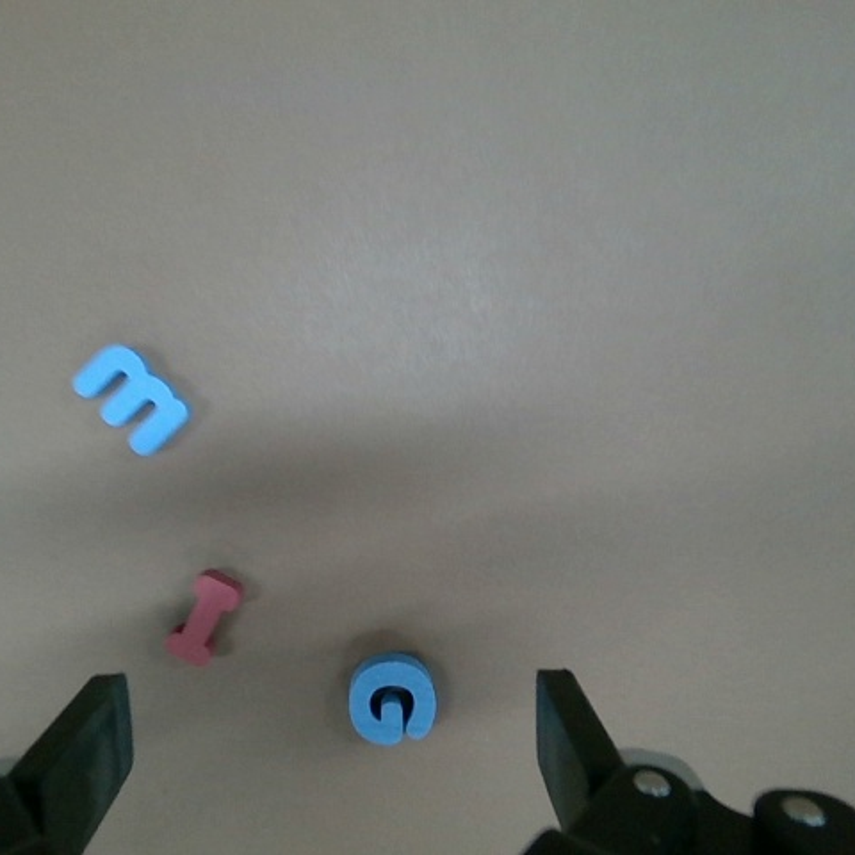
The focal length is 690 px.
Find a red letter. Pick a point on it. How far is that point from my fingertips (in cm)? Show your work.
Where the fingertips would meet: at (334, 681), depth ~ 16.4 cm
Red letter: at (205, 617), depth ~ 24.1 cm
Ahead = object depth - fingertip depth = 24.1 - 16.4 = 7.7 cm
Right of the fingertips ~ -5.0 cm
Down from the fingertips ~ 0.6 cm
Total distance = sqrt(ahead**2 + right**2 + down**2) = sqrt(7.7**2 + (-5.0)**2 + 0.6**2) = 9.2 cm
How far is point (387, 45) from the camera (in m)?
0.233
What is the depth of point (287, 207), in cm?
23.7
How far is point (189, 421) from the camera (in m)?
0.243
